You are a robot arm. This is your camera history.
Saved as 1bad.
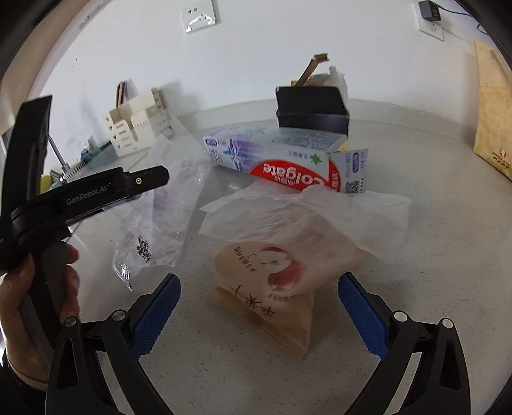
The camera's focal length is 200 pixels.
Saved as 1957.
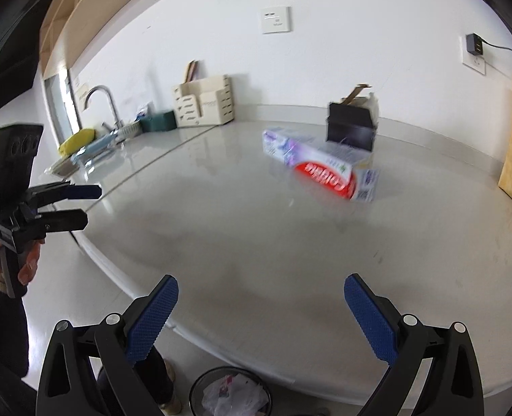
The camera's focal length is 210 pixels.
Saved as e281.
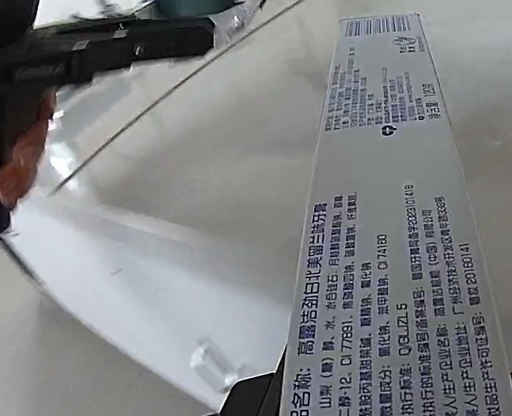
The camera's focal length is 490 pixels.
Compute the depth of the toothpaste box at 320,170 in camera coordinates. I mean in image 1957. Estimated at 28.8 cm.
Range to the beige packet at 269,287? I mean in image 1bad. It's 10.1 cm away.
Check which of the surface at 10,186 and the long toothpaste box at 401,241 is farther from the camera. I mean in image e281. The surface at 10,186 is deeper.
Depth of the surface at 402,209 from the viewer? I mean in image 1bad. The camera is 16.1 cm from the surface at 402,209.
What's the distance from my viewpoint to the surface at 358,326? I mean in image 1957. 12.8 cm, roughly.
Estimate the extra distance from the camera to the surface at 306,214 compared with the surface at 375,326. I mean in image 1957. by 17.6 cm
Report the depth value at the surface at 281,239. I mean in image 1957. 21.5 cm or so.
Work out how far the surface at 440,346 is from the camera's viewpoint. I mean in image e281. Approximately 7.8 cm.
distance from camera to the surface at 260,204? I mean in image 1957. Around 26.7 cm.
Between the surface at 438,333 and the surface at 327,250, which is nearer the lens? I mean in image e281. The surface at 438,333 is closer.
